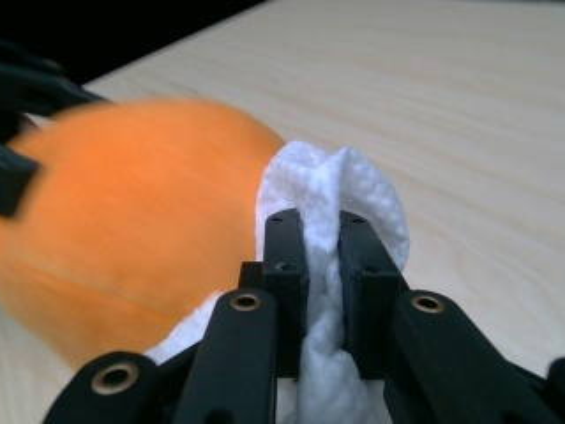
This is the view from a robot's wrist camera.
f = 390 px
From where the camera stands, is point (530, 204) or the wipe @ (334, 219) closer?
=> the wipe @ (334, 219)
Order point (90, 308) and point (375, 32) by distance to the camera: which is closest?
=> point (90, 308)
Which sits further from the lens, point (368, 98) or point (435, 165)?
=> point (368, 98)
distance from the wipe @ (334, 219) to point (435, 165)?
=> 0.167 m
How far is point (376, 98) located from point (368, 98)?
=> 0.007 m
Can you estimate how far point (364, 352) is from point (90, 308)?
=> 0.088 m
